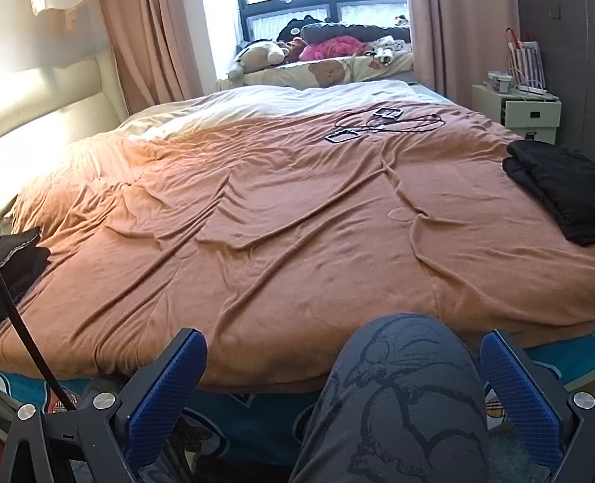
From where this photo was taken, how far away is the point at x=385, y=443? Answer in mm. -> It's about 141 mm away.
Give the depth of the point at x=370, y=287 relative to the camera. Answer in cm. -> It's about 32.8 cm away.
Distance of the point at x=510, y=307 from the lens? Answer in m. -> It's roughly 0.267 m from the lens.
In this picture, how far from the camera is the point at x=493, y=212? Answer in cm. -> Around 38.8 cm.
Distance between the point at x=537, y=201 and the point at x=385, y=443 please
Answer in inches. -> Roughly 16.6 in.
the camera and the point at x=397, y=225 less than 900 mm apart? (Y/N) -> Y.
